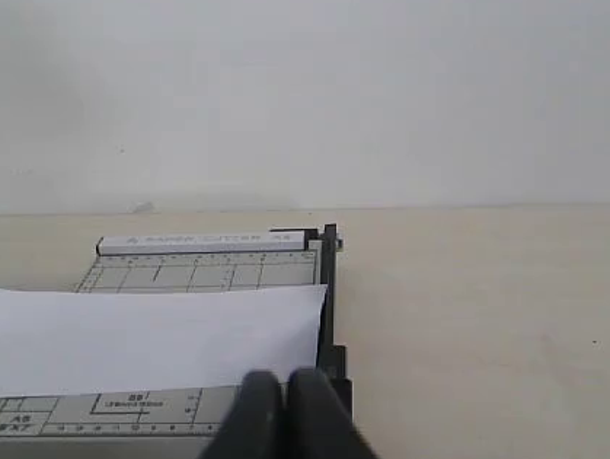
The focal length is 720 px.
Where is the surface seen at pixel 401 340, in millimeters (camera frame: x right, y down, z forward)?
(66, 76, 493)

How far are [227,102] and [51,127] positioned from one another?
171mm

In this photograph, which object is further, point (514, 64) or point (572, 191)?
point (572, 191)

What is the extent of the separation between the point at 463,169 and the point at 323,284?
0.762ft

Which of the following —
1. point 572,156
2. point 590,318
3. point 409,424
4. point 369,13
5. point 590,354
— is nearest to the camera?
point 409,424

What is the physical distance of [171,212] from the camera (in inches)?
27.77

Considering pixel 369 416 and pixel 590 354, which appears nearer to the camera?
pixel 369 416

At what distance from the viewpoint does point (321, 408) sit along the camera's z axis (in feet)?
0.330

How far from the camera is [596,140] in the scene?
63.9cm

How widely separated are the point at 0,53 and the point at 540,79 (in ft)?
1.555

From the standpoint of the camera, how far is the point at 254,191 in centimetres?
68.9

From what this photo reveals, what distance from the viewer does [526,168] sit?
657mm

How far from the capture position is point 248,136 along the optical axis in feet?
2.168

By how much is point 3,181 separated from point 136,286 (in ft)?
0.912

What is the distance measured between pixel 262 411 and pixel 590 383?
0.394 metres

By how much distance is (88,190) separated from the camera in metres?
0.701

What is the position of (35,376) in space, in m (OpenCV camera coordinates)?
(-0.157, 0.086, 0.418)

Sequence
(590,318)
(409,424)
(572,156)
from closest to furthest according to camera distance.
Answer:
(409,424), (590,318), (572,156)

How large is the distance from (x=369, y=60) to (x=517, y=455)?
355 mm

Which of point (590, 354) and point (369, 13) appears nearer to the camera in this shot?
point (590, 354)

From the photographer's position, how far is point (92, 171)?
0.691 meters

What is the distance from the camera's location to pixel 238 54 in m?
0.625

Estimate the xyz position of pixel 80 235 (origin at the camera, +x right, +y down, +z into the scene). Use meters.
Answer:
(-0.210, 0.005, 0.669)
